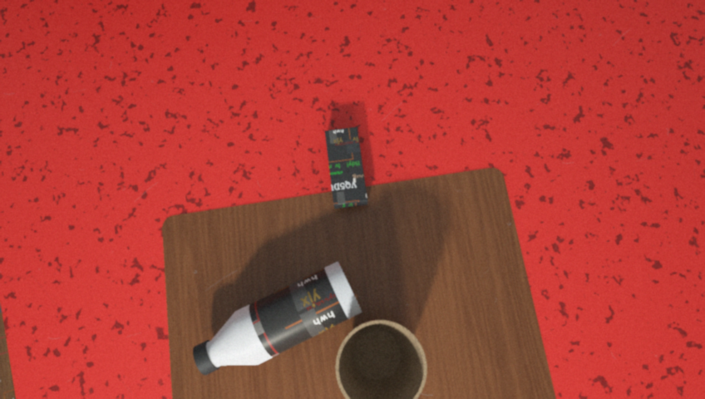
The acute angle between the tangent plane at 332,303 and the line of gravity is 73°.
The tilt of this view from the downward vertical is 12°.
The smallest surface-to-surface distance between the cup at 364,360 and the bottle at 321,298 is 1.2 cm.
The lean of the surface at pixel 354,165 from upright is 90°.
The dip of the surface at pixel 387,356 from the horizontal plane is 0°.
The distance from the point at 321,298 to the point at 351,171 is 14.1 cm.
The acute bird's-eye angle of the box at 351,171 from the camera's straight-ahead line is 4°.
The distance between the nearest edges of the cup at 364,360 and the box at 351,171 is 12.4 cm.
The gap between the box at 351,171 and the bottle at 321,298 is 6.0 cm.
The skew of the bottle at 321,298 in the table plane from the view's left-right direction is 26°.
